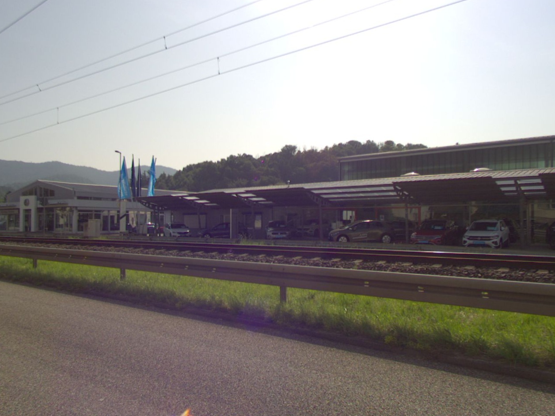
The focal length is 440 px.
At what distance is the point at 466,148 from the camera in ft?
133

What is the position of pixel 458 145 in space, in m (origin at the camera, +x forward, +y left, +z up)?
(45.61, -17.80, 5.97)

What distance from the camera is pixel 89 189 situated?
57.9 meters

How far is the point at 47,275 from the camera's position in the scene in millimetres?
9791

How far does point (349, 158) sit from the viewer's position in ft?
153

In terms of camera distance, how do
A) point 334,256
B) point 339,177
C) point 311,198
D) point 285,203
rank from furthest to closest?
point 339,177
point 285,203
point 311,198
point 334,256

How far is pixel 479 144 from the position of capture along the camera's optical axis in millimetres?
39980

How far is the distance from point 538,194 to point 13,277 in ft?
86.8

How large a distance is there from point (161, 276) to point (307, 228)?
27593 millimetres

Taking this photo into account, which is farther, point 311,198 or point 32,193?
point 32,193

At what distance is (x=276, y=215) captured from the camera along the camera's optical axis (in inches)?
1464

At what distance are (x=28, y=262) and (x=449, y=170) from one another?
3713cm

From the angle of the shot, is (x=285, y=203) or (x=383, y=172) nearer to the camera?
(x=285, y=203)

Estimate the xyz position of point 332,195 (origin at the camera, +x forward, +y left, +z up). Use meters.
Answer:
(29.96, -3.63, 0.79)

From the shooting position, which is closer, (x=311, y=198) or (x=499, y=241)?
(x=499, y=241)

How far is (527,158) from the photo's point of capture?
38208mm

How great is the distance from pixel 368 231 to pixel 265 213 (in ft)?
36.0

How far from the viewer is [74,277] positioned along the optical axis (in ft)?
30.7

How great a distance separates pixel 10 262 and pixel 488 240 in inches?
850

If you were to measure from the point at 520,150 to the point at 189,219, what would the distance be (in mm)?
29216

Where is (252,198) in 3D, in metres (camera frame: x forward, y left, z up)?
(33.78, 1.95, 0.72)

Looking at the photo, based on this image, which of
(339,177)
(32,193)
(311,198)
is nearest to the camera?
(311,198)

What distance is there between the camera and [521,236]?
28.2 m
